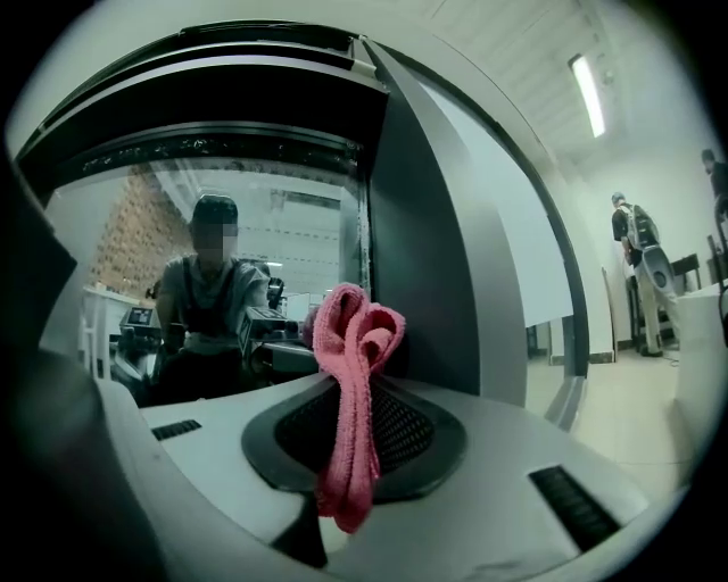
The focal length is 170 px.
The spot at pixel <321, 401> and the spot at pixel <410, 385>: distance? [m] 0.047 m
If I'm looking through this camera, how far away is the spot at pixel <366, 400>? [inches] 3.6 in
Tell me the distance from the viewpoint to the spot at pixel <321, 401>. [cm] 7.6 cm
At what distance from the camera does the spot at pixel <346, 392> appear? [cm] 9.0 cm
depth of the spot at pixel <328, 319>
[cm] 10.4 cm
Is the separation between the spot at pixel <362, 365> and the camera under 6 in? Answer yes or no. yes
